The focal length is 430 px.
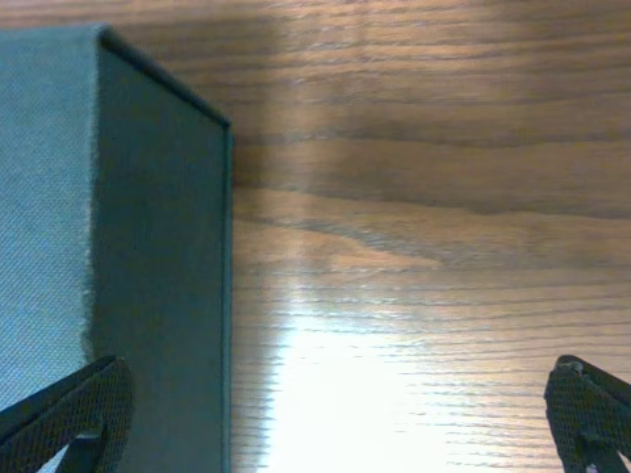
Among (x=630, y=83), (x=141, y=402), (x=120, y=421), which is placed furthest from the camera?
(x=630, y=83)

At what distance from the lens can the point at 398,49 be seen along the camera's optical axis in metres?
0.17

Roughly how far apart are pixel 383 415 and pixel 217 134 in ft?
0.42

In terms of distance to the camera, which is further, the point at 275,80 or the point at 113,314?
the point at 275,80

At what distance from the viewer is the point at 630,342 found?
15.1cm

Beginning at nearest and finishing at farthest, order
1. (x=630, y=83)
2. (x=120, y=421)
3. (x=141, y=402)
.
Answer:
(x=120, y=421)
(x=141, y=402)
(x=630, y=83)

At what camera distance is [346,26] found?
6.88 inches

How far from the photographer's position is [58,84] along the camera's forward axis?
0.10 meters

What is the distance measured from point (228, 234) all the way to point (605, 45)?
16.4cm

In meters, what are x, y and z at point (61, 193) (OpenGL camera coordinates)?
(-0.059, 0.010, -0.102)

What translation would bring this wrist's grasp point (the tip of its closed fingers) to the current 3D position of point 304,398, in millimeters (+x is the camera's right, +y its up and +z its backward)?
(-9, -31, -78)

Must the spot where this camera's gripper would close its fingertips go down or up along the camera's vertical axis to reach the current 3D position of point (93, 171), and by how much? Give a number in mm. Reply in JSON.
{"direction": "up", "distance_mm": 50}

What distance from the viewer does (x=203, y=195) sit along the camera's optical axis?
0.507 ft

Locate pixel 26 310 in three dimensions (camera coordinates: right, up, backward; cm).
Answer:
(-6.7, -1.7, -10.2)

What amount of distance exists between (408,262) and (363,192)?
0.03 meters

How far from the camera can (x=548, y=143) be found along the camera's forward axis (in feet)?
0.52

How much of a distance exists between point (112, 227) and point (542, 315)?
14.8 centimetres

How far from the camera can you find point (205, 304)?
0.16 meters

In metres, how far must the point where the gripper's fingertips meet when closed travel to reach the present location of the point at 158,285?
0.06

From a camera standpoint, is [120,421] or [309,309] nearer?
[120,421]

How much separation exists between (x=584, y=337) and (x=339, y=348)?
9.3cm

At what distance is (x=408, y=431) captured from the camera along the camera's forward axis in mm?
165

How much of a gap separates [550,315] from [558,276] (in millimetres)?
15

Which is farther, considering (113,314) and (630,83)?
(630,83)

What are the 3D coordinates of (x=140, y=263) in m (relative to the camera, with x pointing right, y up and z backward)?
(-0.048, -0.007, -0.119)

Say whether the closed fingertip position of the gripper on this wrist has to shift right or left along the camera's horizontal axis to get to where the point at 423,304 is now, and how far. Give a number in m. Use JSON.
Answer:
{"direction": "right", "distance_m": 0.038}

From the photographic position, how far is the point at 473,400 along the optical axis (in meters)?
0.16
